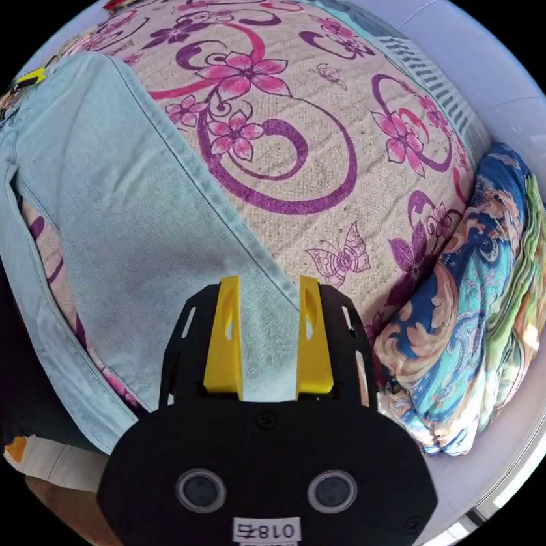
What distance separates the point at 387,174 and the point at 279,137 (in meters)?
0.160

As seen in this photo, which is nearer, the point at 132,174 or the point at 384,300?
the point at 132,174

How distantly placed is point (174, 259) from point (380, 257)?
0.249 metres

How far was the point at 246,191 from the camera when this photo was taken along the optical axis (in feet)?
0.603

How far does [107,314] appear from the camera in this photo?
15.8 centimetres

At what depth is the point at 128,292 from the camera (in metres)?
0.163

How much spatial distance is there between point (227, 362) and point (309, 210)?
180 millimetres

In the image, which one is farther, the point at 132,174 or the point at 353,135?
the point at 353,135

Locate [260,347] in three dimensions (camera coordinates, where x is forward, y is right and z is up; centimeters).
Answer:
(20.2, -1.4, -8.6)

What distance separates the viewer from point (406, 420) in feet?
0.659

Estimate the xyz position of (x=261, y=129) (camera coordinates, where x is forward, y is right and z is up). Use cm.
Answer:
(17.5, -1.2, 16.4)

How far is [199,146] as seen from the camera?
0.165m

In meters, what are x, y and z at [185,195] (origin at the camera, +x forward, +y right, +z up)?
(0.169, -0.090, 0.080)

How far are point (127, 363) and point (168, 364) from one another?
0.595 feet

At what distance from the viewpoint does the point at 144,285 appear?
0.548ft

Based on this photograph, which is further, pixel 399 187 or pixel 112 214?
pixel 399 187

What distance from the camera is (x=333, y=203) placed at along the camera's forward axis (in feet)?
0.664

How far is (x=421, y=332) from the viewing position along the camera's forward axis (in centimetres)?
17.8

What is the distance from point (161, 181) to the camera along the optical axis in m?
0.160

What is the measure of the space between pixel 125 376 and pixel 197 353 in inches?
8.12

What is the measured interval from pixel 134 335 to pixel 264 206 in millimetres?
207
